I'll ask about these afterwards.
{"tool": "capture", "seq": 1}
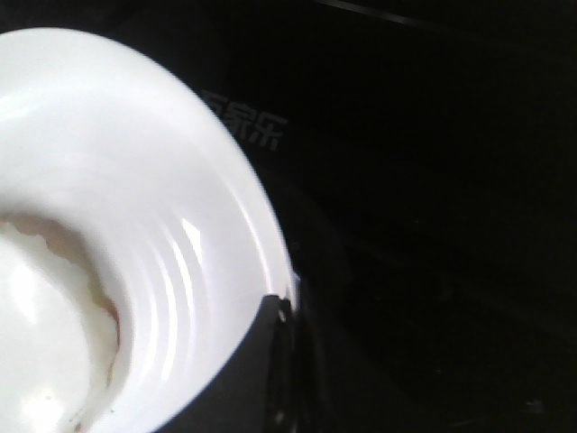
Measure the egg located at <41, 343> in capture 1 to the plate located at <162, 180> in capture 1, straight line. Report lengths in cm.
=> 6.5
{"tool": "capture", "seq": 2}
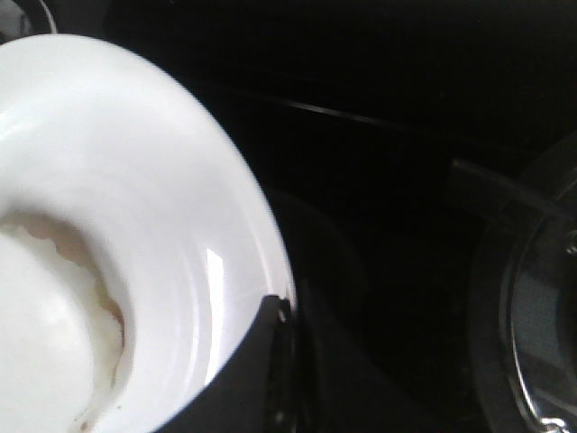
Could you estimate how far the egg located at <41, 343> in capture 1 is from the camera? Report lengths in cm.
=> 14.4
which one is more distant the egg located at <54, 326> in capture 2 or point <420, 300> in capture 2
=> point <420, 300> in capture 2
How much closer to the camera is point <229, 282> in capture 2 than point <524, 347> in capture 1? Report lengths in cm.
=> 2.7
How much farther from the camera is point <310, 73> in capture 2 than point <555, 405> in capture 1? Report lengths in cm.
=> 7.9
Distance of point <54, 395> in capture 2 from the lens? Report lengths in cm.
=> 14.2
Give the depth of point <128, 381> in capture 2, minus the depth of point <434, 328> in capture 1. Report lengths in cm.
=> -2.6
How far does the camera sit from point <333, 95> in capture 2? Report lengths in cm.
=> 22.5
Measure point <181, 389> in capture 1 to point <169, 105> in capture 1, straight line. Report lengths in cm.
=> 8.7
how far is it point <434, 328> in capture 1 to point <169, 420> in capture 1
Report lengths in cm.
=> 9.7
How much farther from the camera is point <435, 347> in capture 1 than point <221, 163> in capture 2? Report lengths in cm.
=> 3.6
